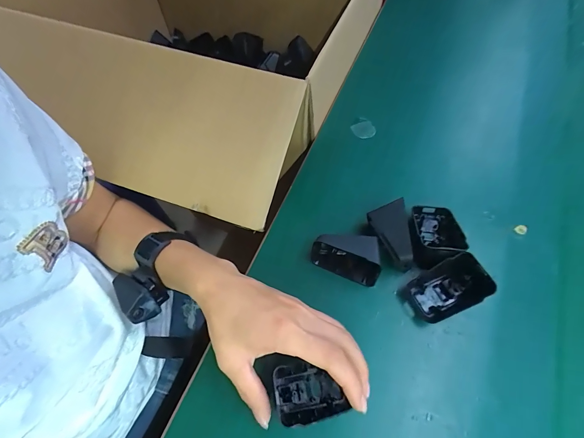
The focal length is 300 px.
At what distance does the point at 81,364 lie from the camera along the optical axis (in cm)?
30.1

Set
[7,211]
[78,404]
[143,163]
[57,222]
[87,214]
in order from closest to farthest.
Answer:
[7,211]
[57,222]
[78,404]
[87,214]
[143,163]

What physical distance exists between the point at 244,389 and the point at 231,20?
1.182m

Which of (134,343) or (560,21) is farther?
(560,21)

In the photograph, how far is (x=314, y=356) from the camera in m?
0.227

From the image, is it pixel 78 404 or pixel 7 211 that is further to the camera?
pixel 78 404

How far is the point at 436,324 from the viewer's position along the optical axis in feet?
0.957

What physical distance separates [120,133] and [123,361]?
1.050 ft

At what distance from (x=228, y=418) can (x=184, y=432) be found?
0.040 m

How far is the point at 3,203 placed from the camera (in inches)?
9.05

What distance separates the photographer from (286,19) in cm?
95.2

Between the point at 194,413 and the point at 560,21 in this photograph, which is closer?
the point at 194,413

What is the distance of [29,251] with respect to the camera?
0.253 meters

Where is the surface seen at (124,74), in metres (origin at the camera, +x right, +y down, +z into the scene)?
(-0.227, -0.195, 0.411)

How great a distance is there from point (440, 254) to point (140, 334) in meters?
0.336

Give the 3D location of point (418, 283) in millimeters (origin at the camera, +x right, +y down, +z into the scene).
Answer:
(126, 64, 302)

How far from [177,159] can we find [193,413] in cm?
33.9

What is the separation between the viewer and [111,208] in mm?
366

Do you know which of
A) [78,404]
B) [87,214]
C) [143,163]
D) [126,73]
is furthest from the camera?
[143,163]

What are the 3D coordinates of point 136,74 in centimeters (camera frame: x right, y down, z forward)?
(-20.8, -19.4, 40.6)

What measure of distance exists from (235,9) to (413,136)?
791mm

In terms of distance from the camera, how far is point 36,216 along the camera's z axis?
25.3 cm

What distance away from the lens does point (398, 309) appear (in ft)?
1.001
